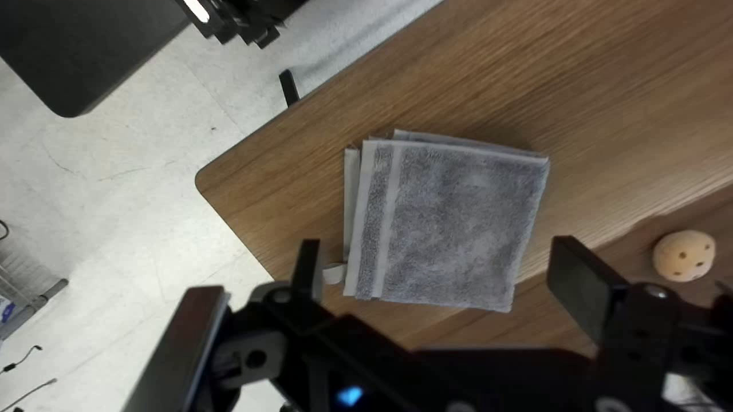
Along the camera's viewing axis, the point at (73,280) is 134.2 centimeters out.
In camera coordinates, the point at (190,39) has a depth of 105.7 centimeters.
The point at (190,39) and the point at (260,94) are 21.4 centimeters apart.
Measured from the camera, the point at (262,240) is 44.1 centimeters away.
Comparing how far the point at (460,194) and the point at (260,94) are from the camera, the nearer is the point at (460,194).
